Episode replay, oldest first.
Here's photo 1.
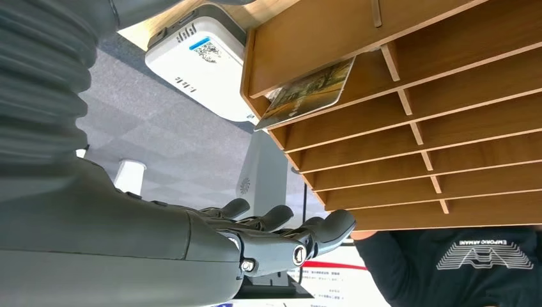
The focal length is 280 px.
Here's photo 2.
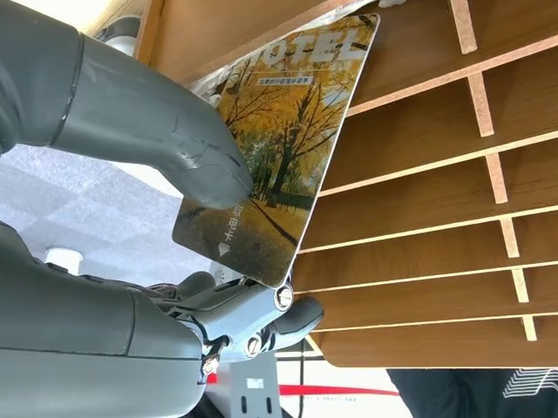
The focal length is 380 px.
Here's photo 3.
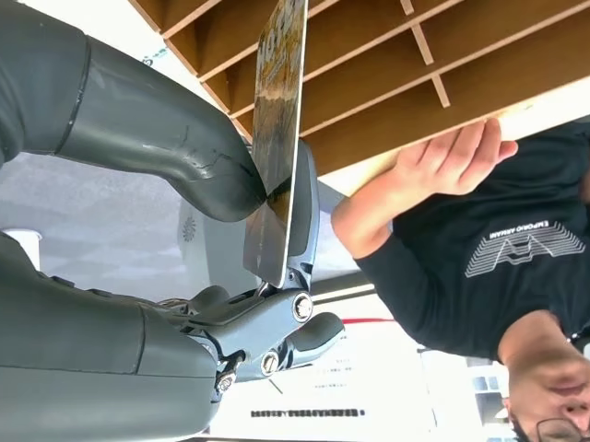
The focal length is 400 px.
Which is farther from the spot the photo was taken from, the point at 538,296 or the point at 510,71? The point at 538,296
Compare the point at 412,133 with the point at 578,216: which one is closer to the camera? The point at 412,133
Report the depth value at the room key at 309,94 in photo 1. 0.16m
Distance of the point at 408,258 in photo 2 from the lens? 0.17m
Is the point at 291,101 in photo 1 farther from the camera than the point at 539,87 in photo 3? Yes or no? No
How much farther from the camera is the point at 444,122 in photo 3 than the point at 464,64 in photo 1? 0.07m
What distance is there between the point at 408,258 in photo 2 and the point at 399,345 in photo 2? 0.08m
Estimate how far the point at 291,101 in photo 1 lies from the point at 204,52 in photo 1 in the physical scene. 0.10m
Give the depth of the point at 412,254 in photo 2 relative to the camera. 0.17m
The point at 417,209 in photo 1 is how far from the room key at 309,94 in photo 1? 0.15m
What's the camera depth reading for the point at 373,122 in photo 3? 0.23m
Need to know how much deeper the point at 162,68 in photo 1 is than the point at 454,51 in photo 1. 0.09m
